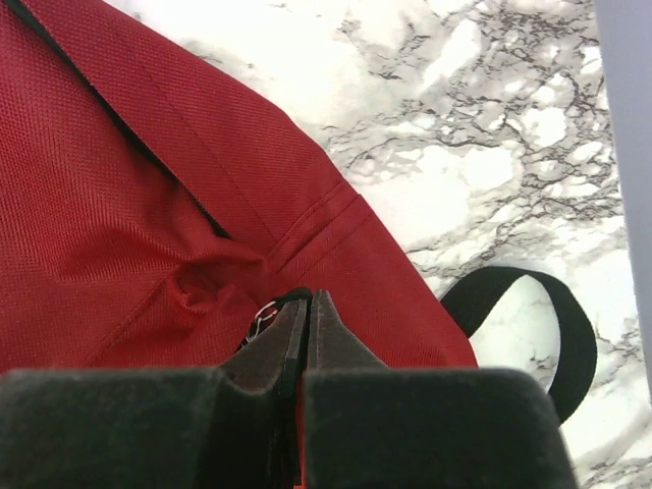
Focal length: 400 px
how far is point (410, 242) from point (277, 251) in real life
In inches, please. 3.1 inches
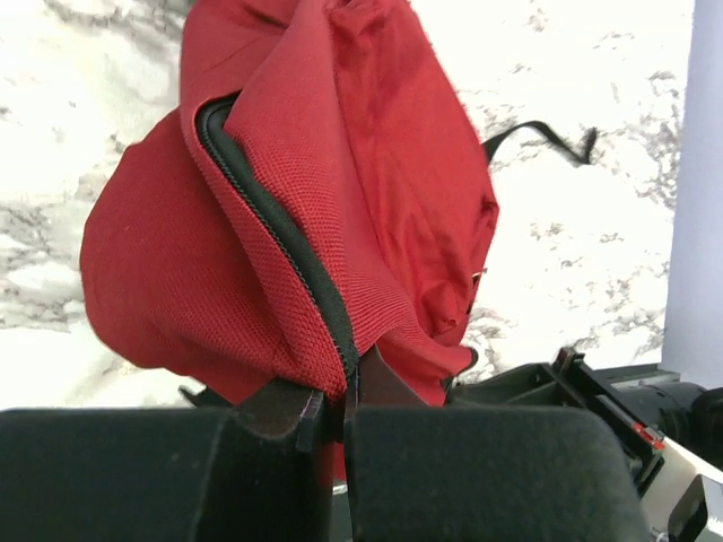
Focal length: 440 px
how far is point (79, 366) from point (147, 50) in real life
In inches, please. 9.8 inches
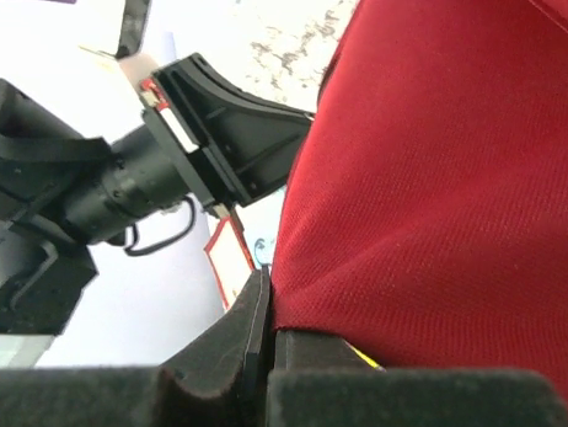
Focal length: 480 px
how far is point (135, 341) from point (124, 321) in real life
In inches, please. 1.7 inches
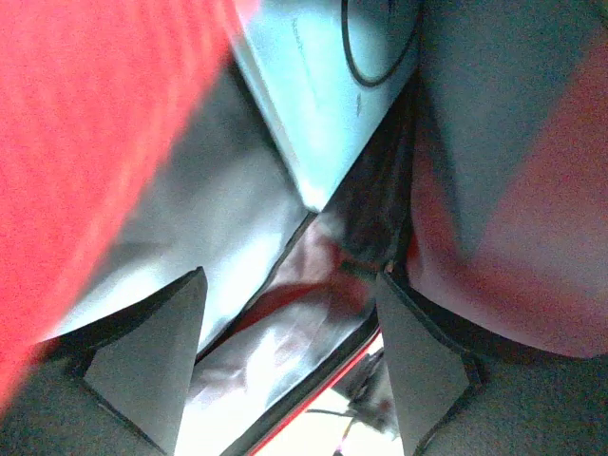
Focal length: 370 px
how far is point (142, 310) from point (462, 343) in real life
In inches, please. 3.2 inches
